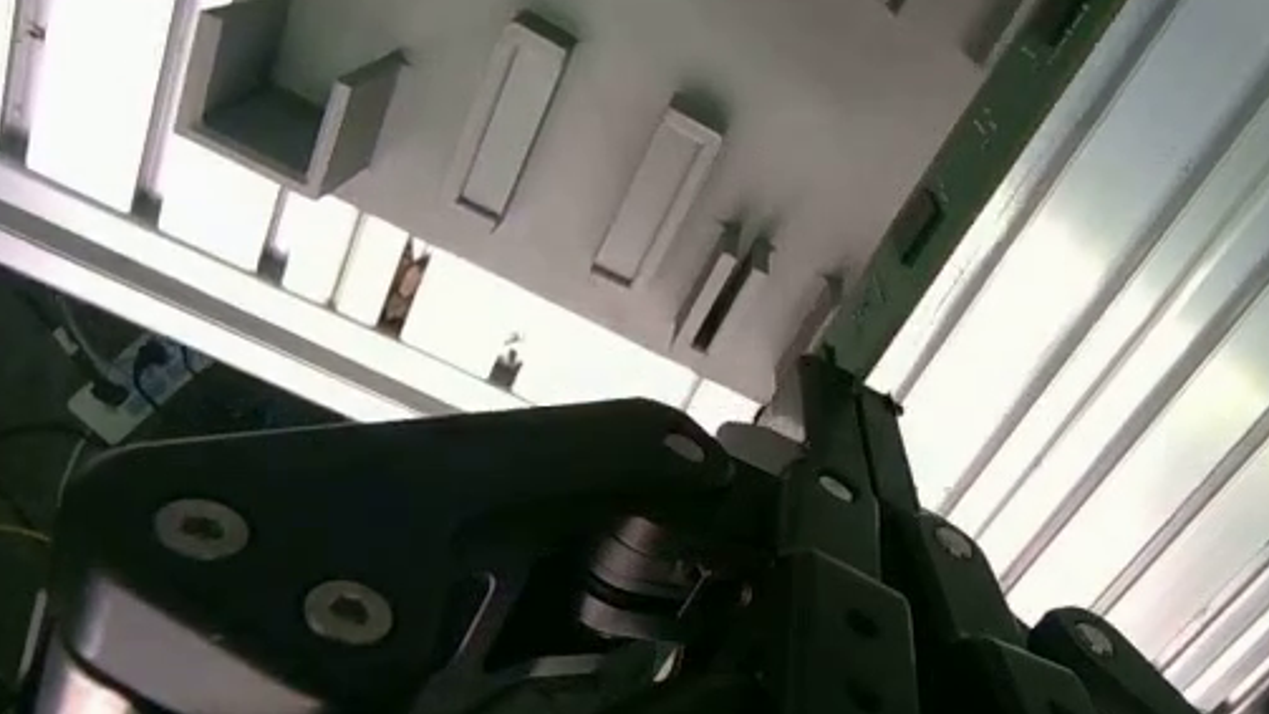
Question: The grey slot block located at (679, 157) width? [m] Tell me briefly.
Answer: The grey slot block located at (679, 157) is roughly 0.018 m across.

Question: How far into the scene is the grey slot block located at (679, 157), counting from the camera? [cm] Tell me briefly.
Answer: In camera coordinates, the grey slot block located at (679, 157) has a depth of 28.3 cm.

